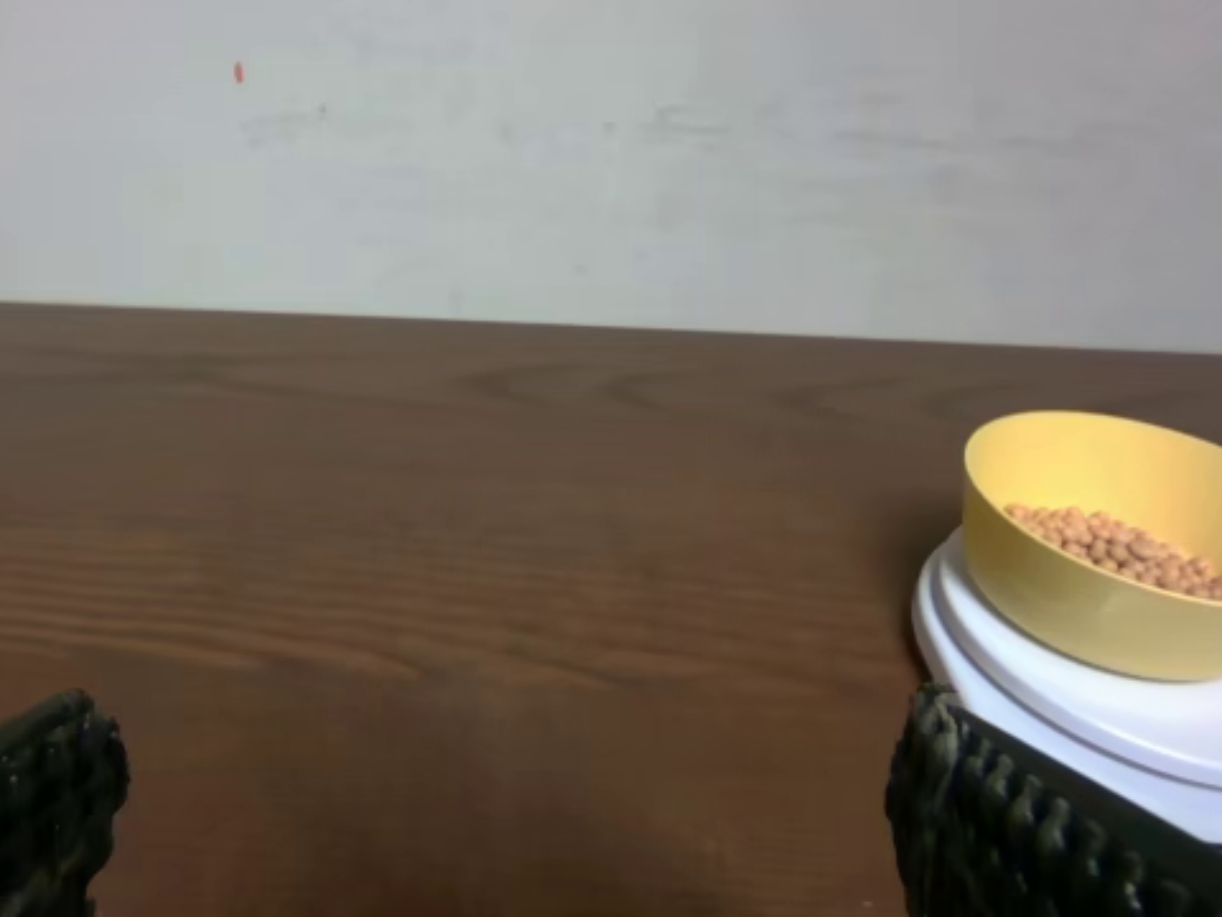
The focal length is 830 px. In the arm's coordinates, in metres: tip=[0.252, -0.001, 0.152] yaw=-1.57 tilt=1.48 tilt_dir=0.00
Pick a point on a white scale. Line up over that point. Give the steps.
White scale: at (1202, 750)
Where the gripper would land: below the picture
Gap right in the picture ≈ 0.219 m
Gap up in the picture ≈ 0.109 m
Picture right, in the arm's axes = (cos(yaw), sin(yaw)) = (cos(-1.57), sin(-1.57)) = (0.001, -1.000)
Picture up, in the arm's axes = (-sin(yaw), cos(yaw)) = (1.000, 0.001)
Move = gap right × picture right + gap up × picture up = 0.219 × (0.001, -1.000) + 0.109 × (1.000, 0.001) = (0.109, -0.219) m
New position = tip + move = (0.252, -0.001) + (0.109, -0.219) = (0.361, -0.220) m
Length of the move = √(0.109² + (-0.219)²) = 0.245 m
Lined up to begin with (within 0.02 m)? 0.245 ≥ 0.02, so no
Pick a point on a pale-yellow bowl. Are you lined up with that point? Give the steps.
Pale-yellow bowl: at (1167, 482)
Where the gripper would land: below the picture
Gap right in the picture ≈ 0.264 m
Gap up in the picture ≈ 0.213 m
Picture right, in the arm's axes = (cos(yaw), sin(yaw)) = (cos(-1.57), sin(-1.57)) = (0.001, -1.000)
Picture up, in the arm's axes = (-sin(yaw), cos(yaw)) = (1.000, 0.001)
Move = gap right × picture right + gap up × picture up = 0.264 × (0.001, -1.000) + 0.213 × (1.000, 0.001) = (0.213, -0.264) m
New position = tip + move = (0.252, -0.001) + (0.213, -0.264) = (0.465, -0.265) m
Length of the move = √(0.213² + (-0.264)²) = 0.339 m
Lined up (within 0.02 m)? 0.339 ≥ 0.02, so no
